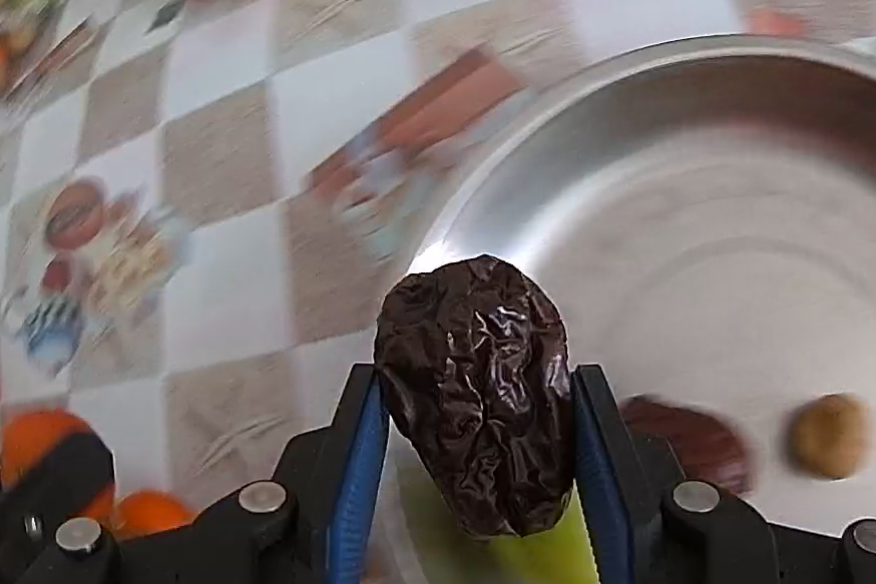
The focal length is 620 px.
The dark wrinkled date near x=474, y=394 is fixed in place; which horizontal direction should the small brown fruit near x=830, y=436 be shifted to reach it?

Left

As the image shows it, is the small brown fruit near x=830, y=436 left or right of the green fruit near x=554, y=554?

Right

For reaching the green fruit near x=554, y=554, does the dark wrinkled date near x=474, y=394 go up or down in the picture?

Down

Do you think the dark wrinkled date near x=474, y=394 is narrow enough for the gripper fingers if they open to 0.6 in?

Nope

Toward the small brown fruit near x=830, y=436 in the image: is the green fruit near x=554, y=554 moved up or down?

Up

